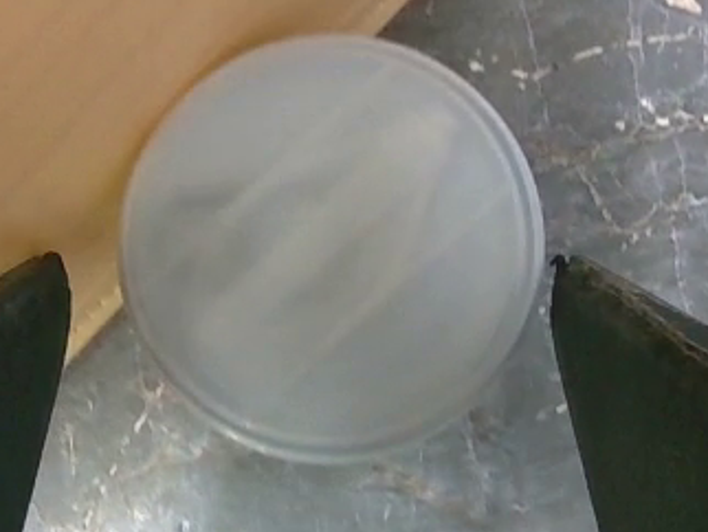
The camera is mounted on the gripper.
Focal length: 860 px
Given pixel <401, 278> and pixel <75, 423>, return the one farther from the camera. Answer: pixel <75, 423>
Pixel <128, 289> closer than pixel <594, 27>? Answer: yes
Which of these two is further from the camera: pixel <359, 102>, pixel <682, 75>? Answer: pixel <682, 75>
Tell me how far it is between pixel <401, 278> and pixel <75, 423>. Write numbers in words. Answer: four inches
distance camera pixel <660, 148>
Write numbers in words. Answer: eight inches
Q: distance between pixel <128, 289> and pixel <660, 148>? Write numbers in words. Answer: five inches
